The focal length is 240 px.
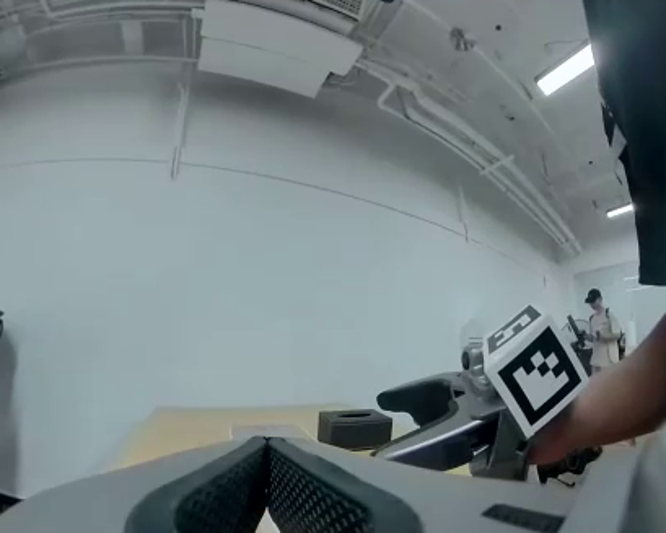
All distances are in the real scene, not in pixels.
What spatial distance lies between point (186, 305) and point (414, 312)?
151.8 cm

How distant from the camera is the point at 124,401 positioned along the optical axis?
2.469 feet

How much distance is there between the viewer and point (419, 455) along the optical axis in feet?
0.487

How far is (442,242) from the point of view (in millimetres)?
2207

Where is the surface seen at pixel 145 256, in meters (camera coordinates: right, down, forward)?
(-0.923, -0.087, 1.013)

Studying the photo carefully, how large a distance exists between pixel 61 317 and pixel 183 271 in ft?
2.232

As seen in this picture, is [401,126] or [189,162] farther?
[401,126]

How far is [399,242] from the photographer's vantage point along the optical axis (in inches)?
75.48

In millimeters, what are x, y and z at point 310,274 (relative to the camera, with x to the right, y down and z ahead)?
(-131, 46, 1449)

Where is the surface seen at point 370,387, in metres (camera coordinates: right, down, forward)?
(0.261, 0.737, 1.446)

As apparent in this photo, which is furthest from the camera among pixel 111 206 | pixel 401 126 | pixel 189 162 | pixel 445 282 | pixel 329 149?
pixel 401 126

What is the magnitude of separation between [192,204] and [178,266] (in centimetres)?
37.4

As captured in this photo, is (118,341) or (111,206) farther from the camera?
(111,206)

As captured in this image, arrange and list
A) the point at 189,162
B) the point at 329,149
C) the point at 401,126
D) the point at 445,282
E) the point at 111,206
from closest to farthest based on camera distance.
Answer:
the point at 111,206 < the point at 189,162 < the point at 329,149 < the point at 445,282 < the point at 401,126

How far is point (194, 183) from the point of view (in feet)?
4.143

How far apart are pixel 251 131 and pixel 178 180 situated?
0.639 m

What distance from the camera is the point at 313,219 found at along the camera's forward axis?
62.19 inches

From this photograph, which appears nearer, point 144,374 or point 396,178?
point 144,374

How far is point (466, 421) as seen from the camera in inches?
6.14

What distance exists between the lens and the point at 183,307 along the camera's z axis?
1040mm

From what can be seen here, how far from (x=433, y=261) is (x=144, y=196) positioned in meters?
2.102

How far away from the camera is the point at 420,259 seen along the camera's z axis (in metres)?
1.988

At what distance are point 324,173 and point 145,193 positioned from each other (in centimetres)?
116.4
